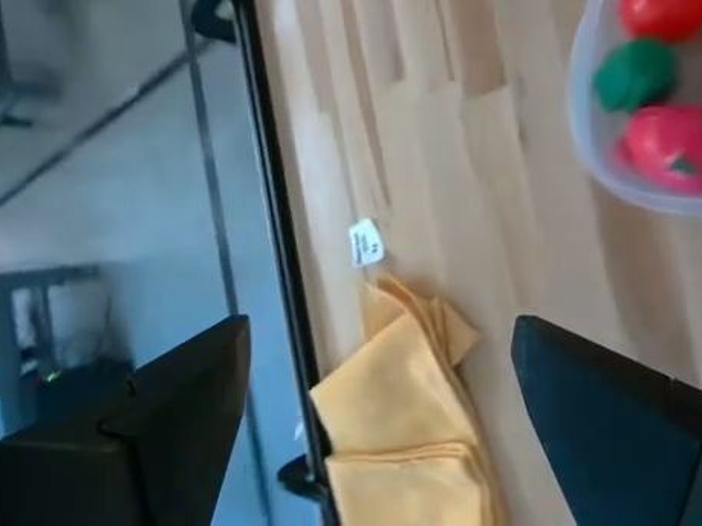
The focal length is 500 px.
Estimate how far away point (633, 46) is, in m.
0.297
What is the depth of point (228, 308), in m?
2.153
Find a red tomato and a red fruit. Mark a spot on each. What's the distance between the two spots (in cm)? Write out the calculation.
Red tomato: at (669, 3), depth: about 27.8 cm
Red fruit: at (689, 156), depth: about 27.8 cm
Gap across the image: about 8.7 cm
Depth gap = 27.8 - 27.8 = 0.0 cm
Total distance = sqrt(gap across the image^2 + depth gap^2) = sqrt(8.7^2 + 0.0^2) = 8.7 cm
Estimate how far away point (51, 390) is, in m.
3.548
